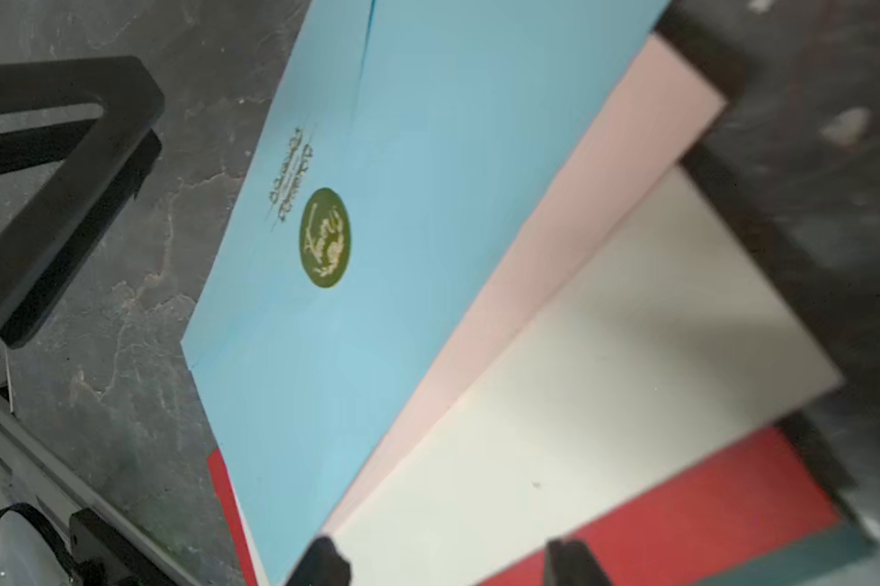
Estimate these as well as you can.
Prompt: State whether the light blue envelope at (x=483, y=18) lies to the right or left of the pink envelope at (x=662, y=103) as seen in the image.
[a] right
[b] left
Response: [b]

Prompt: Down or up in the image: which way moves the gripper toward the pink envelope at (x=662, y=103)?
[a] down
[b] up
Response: [b]

